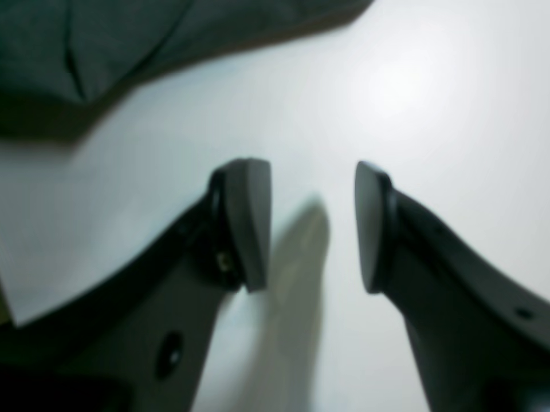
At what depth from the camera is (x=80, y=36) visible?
0.428 ft

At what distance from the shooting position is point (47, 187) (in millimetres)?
131

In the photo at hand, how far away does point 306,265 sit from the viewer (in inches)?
5.46

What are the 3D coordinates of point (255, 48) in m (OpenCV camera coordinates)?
(-0.008, -0.067, 0.135)

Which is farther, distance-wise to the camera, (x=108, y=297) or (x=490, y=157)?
(x=490, y=157)

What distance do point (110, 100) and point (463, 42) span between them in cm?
15.8

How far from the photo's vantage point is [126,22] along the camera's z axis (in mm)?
131

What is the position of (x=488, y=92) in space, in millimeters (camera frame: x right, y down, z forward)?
(103, -55, 140)

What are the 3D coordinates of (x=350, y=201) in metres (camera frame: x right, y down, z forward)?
(0.035, -0.002, 0.139)

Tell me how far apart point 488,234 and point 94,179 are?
177 millimetres

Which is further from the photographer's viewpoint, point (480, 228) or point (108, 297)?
point (480, 228)

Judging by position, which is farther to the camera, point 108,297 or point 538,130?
point 538,130

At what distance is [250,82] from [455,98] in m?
0.095

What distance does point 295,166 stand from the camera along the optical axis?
13.7 cm

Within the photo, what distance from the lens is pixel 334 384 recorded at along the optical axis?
0.455ft

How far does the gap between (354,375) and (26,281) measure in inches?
5.52

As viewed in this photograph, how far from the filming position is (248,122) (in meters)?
0.136

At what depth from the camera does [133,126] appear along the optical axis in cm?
13.3

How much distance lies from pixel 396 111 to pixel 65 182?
0.461 ft

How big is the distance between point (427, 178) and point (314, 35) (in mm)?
82

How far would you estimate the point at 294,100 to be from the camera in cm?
13.7
